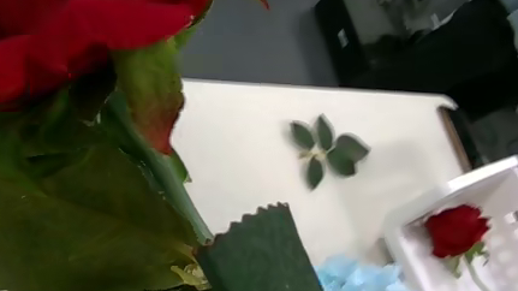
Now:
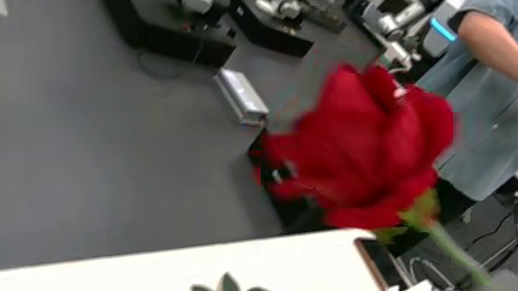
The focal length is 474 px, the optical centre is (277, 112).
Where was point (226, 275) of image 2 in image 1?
[321, 118]
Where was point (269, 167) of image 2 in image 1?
[336, 26]
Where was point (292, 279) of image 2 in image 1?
[379, 133]
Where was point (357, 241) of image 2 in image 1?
[441, 108]
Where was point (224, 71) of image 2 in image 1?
out of view
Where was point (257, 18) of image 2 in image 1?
out of view
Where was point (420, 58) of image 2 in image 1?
out of view
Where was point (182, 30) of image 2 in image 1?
out of view
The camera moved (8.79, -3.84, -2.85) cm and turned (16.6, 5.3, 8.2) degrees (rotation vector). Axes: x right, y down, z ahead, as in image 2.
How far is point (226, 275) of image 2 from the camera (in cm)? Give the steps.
Match in image 1: (321, 118)
Lens distortion: small
Corrected for the turn = (321, 118) rotated by (-16.6, -5.3, -8.2) degrees = (288, 256)
Shift in x = 288 − 226 = 62 px
Pixels from centre = 288 − 277 = 11 px
Depth = (focal length × move right − pixels from centre × move ahead) / shift = (474 × 8.79 − 11 × (-2.85)) / 62 = (4166.46 − (-31.35)) / 62 = 4197.81 / 62 = 67.7 cm
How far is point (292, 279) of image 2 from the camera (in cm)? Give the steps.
Match in image 1: (379, 133)
Lens distortion: small
Corrected for the turn = (379, 133) rotated by (-16.6, -5.3, -8.2) degrees = (350, 262)
Shift in x = 350 − 292 = 58 px
Pixels from centre = 350 − 277 = 73 px
Depth = (focal length × move right − pixels from centre × move ahead) / shift = (474 × 8.79 − 73 × (-2.85)) / 58 = (4166.46 − (-208.05)) / 58 = 4374.51 / 58 = 75.4 cm
